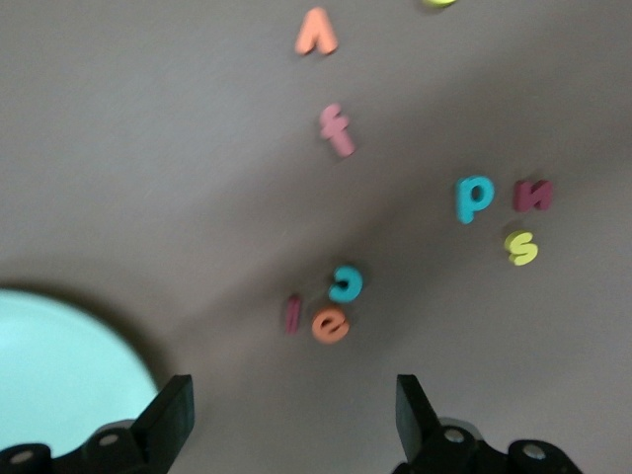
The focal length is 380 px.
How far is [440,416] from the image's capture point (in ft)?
1.046

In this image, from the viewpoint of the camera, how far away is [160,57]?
0.229 m

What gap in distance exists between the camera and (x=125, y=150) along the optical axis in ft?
0.785

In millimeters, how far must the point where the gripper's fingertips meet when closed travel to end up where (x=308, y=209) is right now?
129

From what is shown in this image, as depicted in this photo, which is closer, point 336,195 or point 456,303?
point 336,195

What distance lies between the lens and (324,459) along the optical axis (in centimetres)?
31.7

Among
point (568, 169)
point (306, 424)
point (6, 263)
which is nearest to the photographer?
point (6, 263)

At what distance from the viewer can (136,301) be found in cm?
26.3

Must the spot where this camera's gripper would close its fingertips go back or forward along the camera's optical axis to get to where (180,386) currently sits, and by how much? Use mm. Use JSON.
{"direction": "back", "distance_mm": 24}

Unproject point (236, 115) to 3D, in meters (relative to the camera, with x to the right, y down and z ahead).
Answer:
(-0.052, -0.080, 0.241)

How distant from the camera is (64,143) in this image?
0.234 meters

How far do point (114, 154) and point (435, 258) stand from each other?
0.752ft

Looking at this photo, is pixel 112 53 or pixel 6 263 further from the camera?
pixel 6 263

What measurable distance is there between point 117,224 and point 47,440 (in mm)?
171

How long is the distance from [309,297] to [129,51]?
194 mm

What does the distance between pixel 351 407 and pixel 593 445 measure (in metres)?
0.236

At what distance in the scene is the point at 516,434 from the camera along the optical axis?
33.4cm

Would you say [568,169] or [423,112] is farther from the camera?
[568,169]

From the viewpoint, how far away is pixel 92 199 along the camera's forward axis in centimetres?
24.4

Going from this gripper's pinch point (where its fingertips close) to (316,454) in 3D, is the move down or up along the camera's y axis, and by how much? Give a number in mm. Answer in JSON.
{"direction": "down", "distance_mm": 115}

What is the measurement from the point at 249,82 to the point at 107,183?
111 mm

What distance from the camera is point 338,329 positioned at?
280 millimetres

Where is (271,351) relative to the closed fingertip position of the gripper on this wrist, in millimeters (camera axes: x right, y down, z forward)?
(-26, 20, 121)

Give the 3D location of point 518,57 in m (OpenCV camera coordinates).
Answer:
(0.133, -0.122, 0.252)

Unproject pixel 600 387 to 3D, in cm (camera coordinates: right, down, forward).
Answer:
(24.6, 12.8, 33.1)

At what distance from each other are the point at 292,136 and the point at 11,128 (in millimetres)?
170

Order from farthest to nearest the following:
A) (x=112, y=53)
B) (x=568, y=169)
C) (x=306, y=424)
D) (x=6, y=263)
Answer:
(x=306, y=424)
(x=568, y=169)
(x=6, y=263)
(x=112, y=53)
